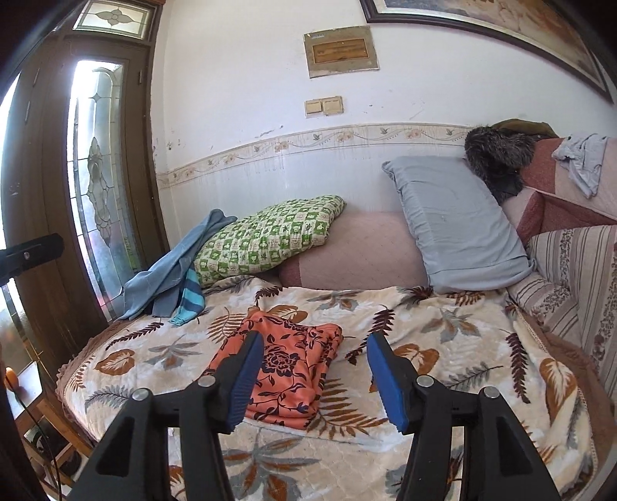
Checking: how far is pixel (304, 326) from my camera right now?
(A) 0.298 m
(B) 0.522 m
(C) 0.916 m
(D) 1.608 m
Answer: B
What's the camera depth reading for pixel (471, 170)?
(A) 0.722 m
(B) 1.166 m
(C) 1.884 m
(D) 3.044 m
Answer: A
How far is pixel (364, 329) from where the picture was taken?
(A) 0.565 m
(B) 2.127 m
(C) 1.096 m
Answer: A
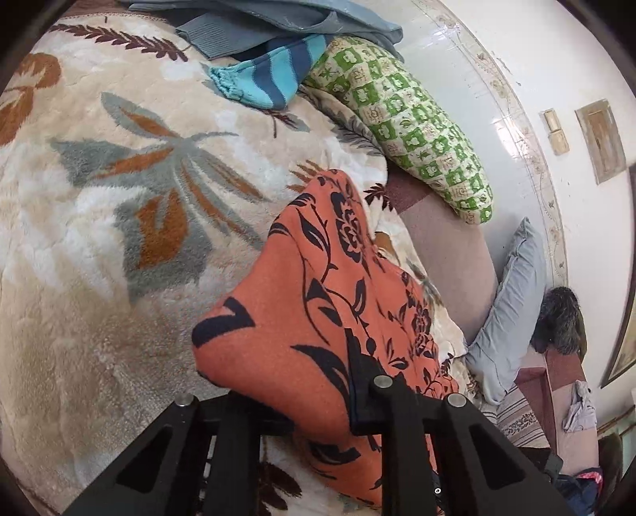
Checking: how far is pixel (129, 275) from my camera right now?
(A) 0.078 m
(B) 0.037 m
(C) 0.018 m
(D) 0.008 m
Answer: A
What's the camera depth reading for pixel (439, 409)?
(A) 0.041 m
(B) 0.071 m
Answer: B
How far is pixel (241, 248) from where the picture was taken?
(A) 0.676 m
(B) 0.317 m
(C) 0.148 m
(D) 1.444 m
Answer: C
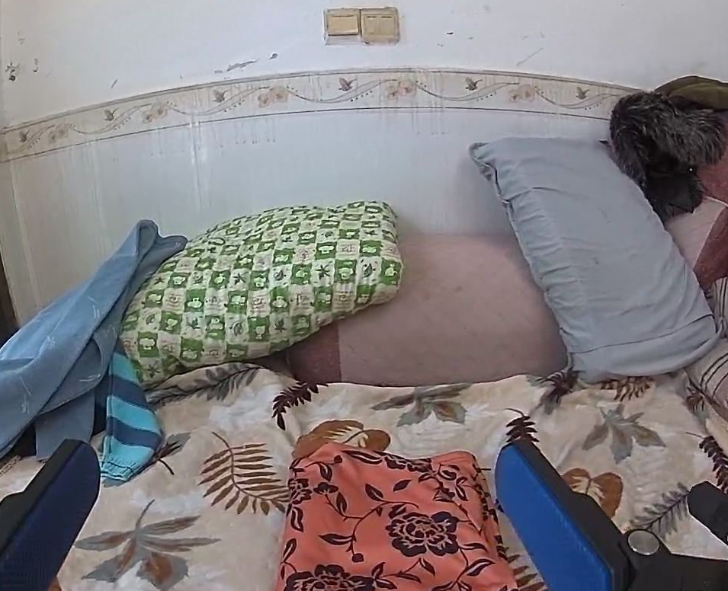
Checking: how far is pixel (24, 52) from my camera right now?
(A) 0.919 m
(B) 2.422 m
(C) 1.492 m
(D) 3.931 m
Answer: A
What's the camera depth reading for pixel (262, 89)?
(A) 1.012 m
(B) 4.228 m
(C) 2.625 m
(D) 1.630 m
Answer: A
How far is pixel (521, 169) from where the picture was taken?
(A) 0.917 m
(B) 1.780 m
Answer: A
